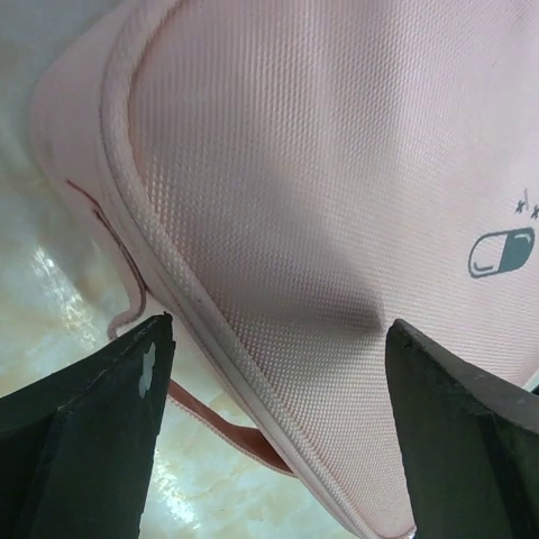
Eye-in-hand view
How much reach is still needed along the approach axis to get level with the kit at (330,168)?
Approximately 2.2 centimetres

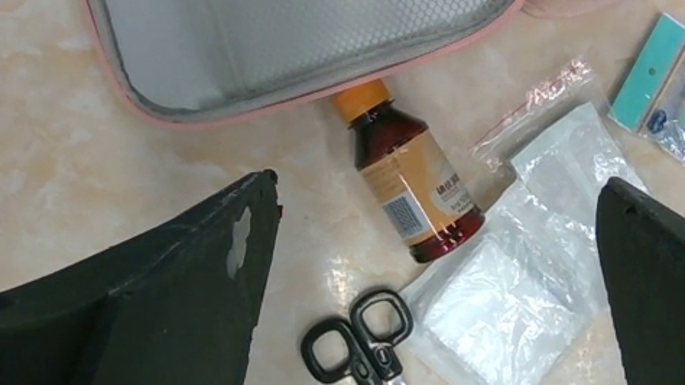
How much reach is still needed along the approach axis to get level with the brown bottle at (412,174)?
Approximately 9.9 centimetres

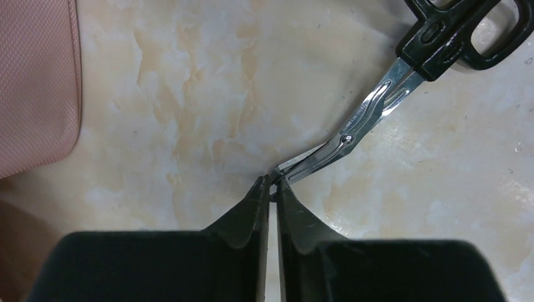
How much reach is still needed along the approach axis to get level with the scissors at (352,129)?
Approximately 1.6 centimetres

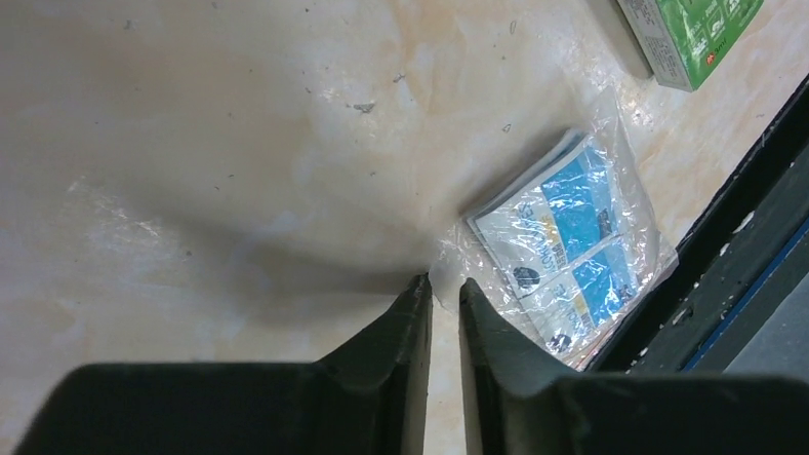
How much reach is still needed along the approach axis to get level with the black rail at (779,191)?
Approximately 9.0 centimetres

